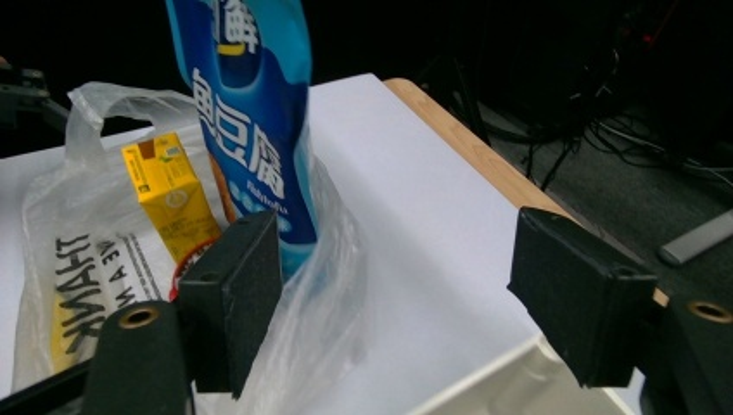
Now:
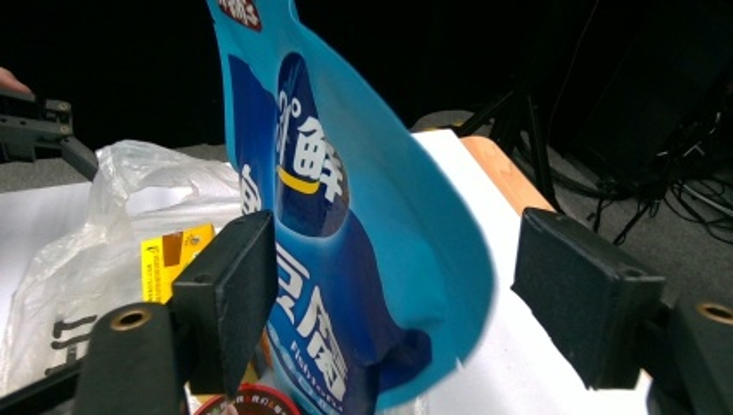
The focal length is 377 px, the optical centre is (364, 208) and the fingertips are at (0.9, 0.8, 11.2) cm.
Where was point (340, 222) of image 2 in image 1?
[259, 61]
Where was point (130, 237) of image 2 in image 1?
[107, 169]
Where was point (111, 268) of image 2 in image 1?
[94, 197]
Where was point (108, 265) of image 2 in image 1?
[91, 194]
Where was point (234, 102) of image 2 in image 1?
[177, 18]
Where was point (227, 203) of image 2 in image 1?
[186, 126]
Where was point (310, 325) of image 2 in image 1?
[256, 159]
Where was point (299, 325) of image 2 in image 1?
[250, 165]
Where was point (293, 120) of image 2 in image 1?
[221, 4]
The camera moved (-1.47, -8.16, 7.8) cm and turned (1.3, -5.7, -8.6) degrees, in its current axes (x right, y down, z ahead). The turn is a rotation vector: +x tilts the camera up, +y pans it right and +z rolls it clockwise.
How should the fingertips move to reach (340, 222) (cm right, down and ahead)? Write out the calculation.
Same point in image 1: (259, 61)
Lens distortion: small
With the camera's turn undone = (259, 61) rotated by (-1.3, 5.7, 8.6) degrees = (321, 63)
Disparity in y = 63 - 222 = -159 px
Pixels from centre = 63 - 208 = -145 px
Depth = (focal length * move down - pixels from centre * move ahead) / disparity = (377 * (-8.16) - (-145) * 7.8) / (-159) = (-3076.32 - (-1131)) / (-159) = -1945.32 / (-159) = 12.2 cm
Right of the camera = (x - centre x) * depth / focal length = (340 - 364) * 12.2 / 377 = -0.8 cm
Down from the camera = (y - centre y) * depth / focal length = (222 - 208) * 12.2 / 377 = 0.5 cm
Offset = (right, down, depth) - fingertips = (-0.8, 0.5, 12.2) - (0.9, 0.8, 11.2) = (-1.7, -0.3, 1.0) cm
Between the fingers? maybe
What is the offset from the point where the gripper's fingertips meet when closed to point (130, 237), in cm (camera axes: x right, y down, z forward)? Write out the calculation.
Same point in image 1: (107, 169)
Lens distortion: small
With the camera's turn undone = (107, 169) rotated by (-1.3, 5.7, 8.6) degrees = (167, 147)
Disparity in y = 147 - 237 = -90 px
Pixels from centre = 147 - 208 = -61 px
Depth = (focal length * move down - pixels from centre * move ahead) / disparity = (377 * (-8.16) - (-61) * 7.8) / (-90) = (-3076.32 - (-475.8)) / (-90) = -2600.52 / (-90) = 28.9 cm
Right of the camera: about -18.2 cm
Down from the camera: about 2.2 cm
Offset = (right, down, depth) - fingertips = (-18.2, 2.2, 28.9) - (0.9, 0.8, 11.2) = (-19.1, 1.4, 17.7) cm
Between the fingers? no
